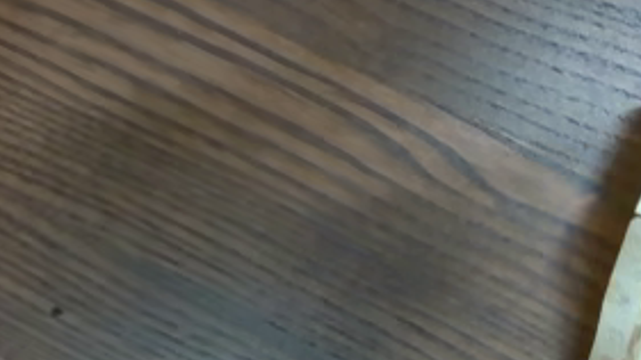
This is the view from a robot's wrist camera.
(1) Could you estimate how far the point at (160,336) is from the camera, in cm? Leave out the unit.
Solution: 21.7
(2) What's the depth of the point at (158,85) in this frame, in cm? Leave out the unit.
Solution: 20.6
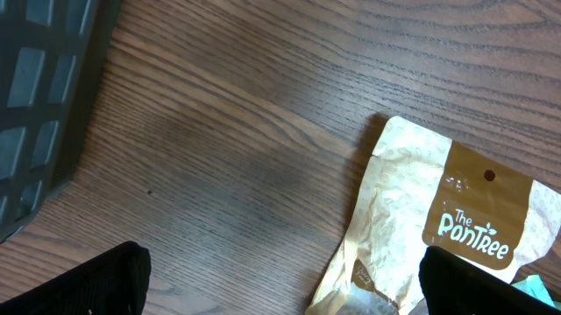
(3) Could you estimate how far the point at (24,52) is from the camera, in cm? Leave out the unit.
Solution: 12.6
(4) What's the depth of the point at (289,170) in this frame, in cm? Leave out the unit.
Solution: 20.6
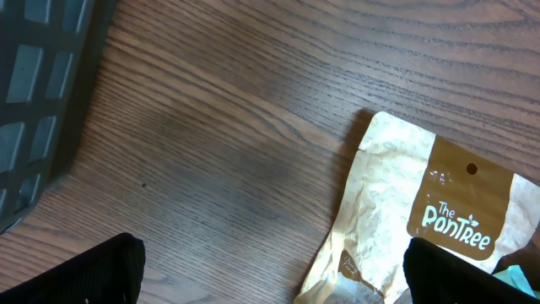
(5) Could you estimate how far the point at (13,76) is from the camera, in cm? Leave out the unit.
Solution: 12.5
(6) What's the depth of the point at (375,234) in this frame, in cm? Leave out the unit.
Solution: 17.6
